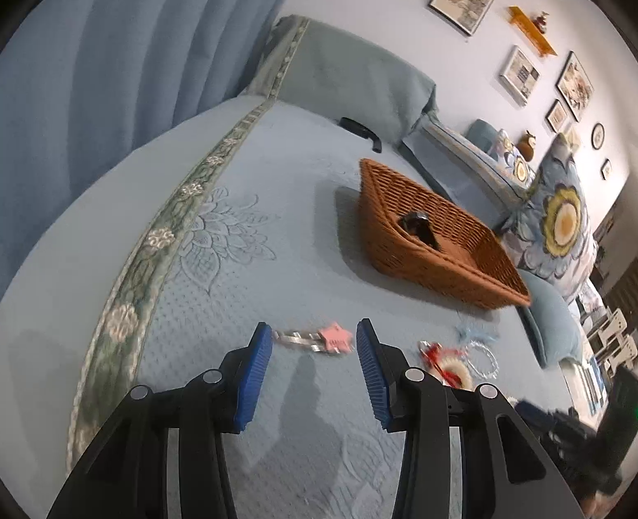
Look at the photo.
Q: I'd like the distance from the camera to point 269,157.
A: 36.9 centimetres
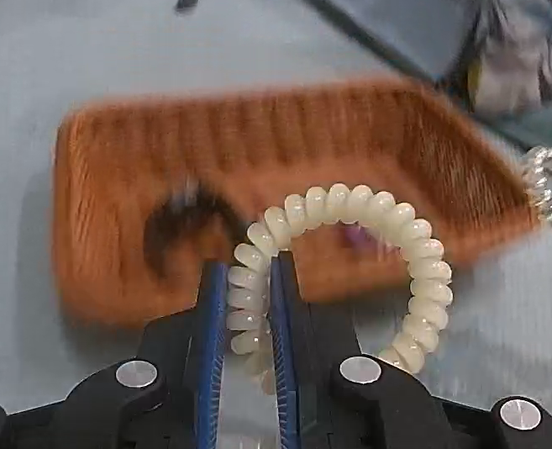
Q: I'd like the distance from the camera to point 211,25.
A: 69.7 centimetres
